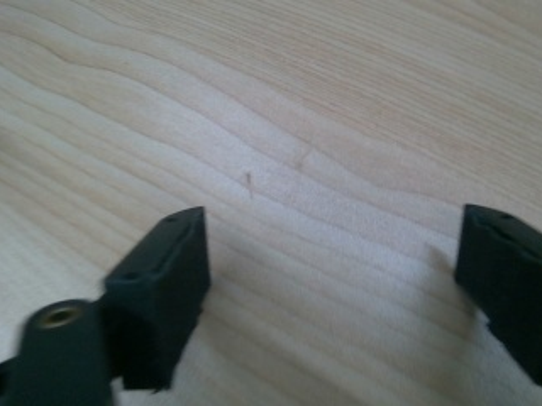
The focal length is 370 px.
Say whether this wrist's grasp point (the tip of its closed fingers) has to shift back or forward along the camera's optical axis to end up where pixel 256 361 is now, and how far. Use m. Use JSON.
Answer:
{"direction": "back", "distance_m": 0.018}

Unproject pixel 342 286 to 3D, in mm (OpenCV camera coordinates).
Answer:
(20, 23, 100)

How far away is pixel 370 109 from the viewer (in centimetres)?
12.9

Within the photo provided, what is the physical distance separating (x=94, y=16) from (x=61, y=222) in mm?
100

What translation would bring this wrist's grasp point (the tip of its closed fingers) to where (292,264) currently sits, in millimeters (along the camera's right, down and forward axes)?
(-12, 9, -7)

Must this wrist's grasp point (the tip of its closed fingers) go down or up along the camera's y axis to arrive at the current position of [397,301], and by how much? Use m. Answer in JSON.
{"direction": "down", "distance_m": 0.018}

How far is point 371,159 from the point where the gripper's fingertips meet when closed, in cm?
2.8

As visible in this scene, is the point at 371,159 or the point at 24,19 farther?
the point at 24,19

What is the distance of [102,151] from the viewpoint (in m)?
0.128

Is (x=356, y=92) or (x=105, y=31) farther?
(x=105, y=31)

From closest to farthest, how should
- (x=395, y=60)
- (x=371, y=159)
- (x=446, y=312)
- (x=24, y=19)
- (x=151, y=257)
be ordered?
(x=151, y=257)
(x=446, y=312)
(x=371, y=159)
(x=395, y=60)
(x=24, y=19)

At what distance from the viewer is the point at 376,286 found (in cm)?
9.9

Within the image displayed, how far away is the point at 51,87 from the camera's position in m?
0.145

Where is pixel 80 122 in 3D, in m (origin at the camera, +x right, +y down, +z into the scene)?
(-0.067, -0.029, 0.136)

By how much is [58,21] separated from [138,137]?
0.262ft

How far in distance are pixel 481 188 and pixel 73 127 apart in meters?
0.140

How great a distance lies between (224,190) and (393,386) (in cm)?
7.3

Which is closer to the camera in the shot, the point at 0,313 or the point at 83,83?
the point at 0,313

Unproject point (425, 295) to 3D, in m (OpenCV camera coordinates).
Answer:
(0.043, 0.025, 0.097)

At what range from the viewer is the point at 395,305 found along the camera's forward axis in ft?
0.317

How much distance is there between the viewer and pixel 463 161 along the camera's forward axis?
0.116 meters

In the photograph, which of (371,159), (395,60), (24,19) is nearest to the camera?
(371,159)

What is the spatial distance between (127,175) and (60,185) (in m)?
0.022

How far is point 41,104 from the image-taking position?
0.142 m

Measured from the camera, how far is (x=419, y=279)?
0.099 metres

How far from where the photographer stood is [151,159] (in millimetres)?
125

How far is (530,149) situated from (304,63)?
0.087 metres
